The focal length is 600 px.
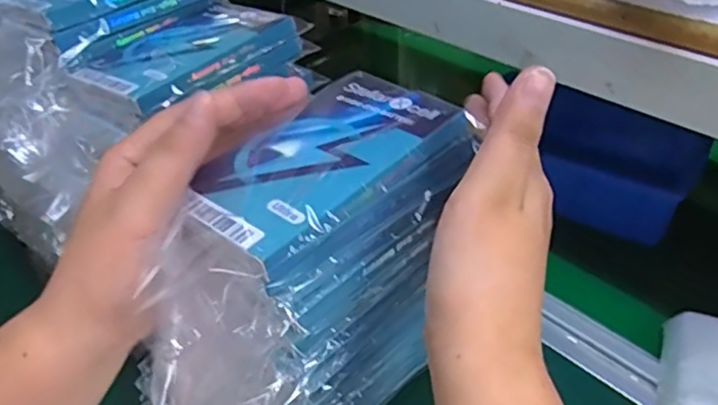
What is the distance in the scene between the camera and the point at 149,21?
42.3 cm

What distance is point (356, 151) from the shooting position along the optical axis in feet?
0.901

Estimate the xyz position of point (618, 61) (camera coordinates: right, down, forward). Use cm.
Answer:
(14.2, -7.7, 32.7)

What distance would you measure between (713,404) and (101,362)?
31.3 centimetres

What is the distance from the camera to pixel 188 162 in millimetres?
248

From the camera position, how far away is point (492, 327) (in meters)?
0.217

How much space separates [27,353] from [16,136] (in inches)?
6.82

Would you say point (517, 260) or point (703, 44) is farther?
point (703, 44)

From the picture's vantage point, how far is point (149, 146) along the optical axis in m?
0.257

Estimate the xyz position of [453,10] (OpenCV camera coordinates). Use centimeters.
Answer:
(6.3, -12.8, 39.9)

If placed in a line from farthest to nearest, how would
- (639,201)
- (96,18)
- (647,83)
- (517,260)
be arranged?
1. (639,201)
2. (96,18)
3. (647,83)
4. (517,260)

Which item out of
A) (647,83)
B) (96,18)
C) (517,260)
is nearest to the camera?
(517,260)

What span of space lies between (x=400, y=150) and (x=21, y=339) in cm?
18.2

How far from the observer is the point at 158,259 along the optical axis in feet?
0.809

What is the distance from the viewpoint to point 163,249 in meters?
0.246

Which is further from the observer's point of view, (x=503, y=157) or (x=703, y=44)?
(x=703, y=44)

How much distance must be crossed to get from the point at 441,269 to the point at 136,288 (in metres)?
0.124

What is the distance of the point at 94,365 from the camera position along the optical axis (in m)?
0.263

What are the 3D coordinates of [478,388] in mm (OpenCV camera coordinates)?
(43, 67, 214)

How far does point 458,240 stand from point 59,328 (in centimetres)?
16.8

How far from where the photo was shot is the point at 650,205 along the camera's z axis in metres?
0.472

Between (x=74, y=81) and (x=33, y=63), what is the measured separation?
0.025 m

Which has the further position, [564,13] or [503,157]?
[564,13]
